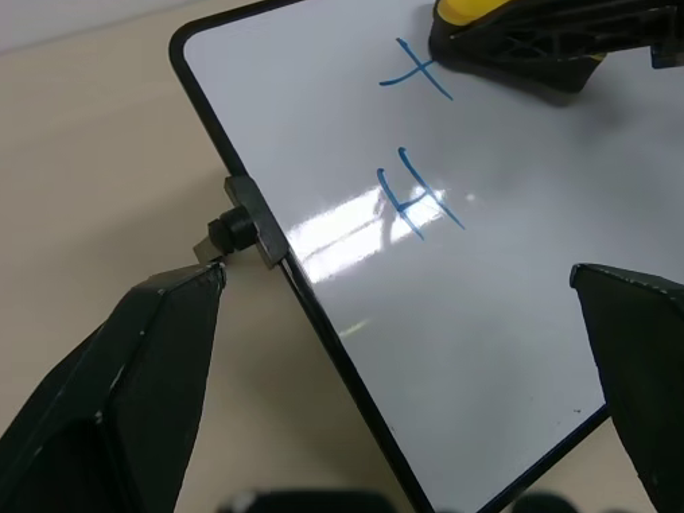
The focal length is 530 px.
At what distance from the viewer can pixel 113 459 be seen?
63 mm

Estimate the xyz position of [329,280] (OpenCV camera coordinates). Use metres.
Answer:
(-0.004, 0.008, 0.181)

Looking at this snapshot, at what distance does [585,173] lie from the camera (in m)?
0.220

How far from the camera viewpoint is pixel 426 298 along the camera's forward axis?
0.189 meters

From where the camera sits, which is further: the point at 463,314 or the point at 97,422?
the point at 463,314

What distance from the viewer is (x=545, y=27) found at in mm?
177

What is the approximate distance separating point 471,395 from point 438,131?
0.100 m

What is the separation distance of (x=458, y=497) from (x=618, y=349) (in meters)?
0.108

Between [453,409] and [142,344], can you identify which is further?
[453,409]

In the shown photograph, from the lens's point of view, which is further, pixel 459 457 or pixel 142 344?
pixel 459 457

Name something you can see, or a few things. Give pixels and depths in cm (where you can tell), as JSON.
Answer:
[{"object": "cross", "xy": [419, 66], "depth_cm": 21.1}, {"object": "little black knob", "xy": [226, 234], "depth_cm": 17.4}, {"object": "board", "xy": [559, 260]}]

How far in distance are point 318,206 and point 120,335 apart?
12.2 centimetres

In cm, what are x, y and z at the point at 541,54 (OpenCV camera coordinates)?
(7.3, -7.3, 18.7)

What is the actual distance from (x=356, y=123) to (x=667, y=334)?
0.473ft

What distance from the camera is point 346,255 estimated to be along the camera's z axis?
0.607ft

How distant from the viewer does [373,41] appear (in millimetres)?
208

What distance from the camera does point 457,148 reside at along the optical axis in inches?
8.13

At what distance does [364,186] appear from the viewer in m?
0.193
